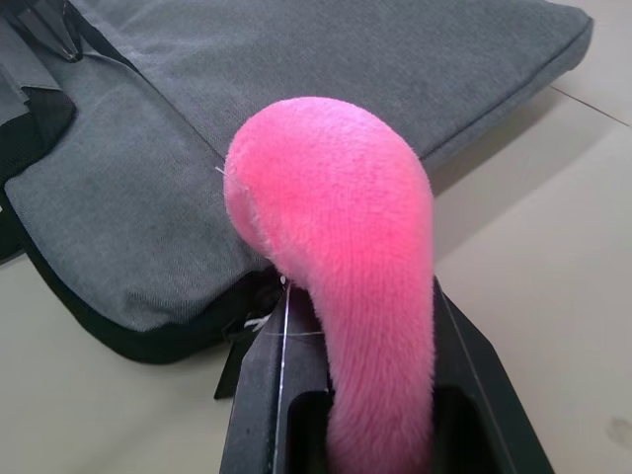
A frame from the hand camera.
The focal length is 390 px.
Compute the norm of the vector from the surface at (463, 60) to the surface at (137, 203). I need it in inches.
5.7 inches.
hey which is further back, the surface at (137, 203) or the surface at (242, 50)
The surface at (242, 50).
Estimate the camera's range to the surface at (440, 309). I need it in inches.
2.8 inches.
